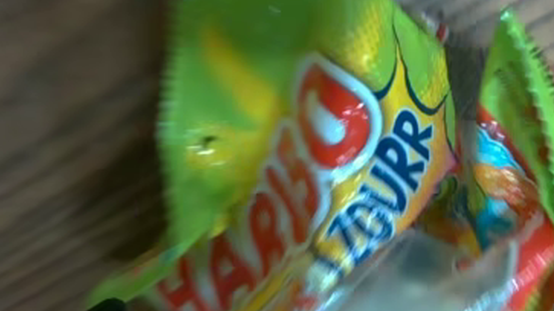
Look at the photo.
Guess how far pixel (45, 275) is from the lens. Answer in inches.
7.1 inches.

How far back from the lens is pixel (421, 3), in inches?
Around 5.7 inches.

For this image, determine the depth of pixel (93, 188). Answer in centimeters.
About 16.8 centimeters from the camera.

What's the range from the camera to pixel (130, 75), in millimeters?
154 millimeters or so.

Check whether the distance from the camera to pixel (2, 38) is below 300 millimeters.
Yep.

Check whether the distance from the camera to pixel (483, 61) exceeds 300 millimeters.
Nope.

